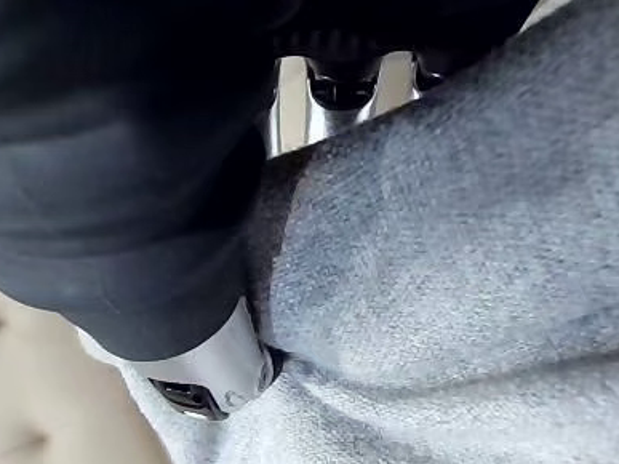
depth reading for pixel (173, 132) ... 48 millimetres.
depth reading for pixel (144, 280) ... 59 millimetres.
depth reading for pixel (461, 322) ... 63 millimetres.
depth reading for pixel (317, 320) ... 75 millimetres.
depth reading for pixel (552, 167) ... 59 millimetres.
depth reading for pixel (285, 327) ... 80 millimetres.
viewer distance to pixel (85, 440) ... 689 millimetres.
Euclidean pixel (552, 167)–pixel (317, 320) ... 37 millimetres.
